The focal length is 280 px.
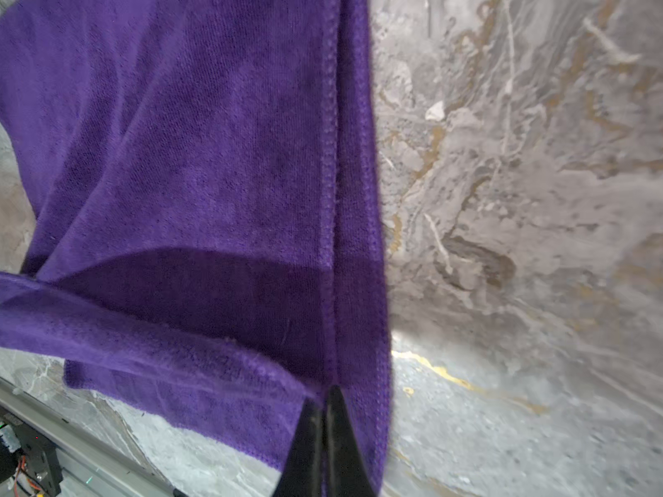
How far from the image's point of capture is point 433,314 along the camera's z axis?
11.3 cm

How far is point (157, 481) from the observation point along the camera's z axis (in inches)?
10.43

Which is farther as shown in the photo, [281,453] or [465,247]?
[281,453]

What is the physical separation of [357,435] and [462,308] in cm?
6.0

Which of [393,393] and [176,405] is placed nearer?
[393,393]

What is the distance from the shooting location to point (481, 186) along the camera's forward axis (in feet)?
0.319

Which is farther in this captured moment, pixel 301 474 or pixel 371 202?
pixel 371 202

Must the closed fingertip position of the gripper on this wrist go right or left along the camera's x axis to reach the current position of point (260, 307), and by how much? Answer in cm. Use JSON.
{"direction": "left", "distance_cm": 3.1}

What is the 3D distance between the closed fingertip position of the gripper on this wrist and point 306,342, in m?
0.038

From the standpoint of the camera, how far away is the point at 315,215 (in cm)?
11.7

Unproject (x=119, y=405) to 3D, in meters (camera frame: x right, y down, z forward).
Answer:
(-0.184, 0.127, 0.237)

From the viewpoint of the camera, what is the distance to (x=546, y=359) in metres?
0.101

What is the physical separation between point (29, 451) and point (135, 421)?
0.264 metres

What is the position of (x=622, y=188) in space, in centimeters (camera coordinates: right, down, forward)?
(8.5, -1.7, 8.3)

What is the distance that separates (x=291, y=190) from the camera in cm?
11.7

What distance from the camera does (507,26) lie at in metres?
0.085

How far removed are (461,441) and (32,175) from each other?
324 millimetres

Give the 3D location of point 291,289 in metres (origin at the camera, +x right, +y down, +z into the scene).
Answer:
(-0.019, 0.018, 0.129)

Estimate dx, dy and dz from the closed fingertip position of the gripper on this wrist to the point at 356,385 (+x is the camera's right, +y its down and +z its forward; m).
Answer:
(0.015, 0.010, 0.035)

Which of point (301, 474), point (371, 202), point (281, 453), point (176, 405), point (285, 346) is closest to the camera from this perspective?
point (301, 474)

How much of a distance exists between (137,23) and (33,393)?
41.6 cm

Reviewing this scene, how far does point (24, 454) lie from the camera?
34.6 cm

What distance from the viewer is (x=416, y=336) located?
118mm

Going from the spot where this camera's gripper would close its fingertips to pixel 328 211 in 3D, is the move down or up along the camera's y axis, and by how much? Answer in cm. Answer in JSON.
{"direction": "up", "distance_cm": 6.3}

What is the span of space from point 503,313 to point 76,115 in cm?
24.3

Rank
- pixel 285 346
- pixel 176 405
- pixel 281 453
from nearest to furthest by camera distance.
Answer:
1. pixel 285 346
2. pixel 281 453
3. pixel 176 405

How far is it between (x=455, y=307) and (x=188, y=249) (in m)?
0.125
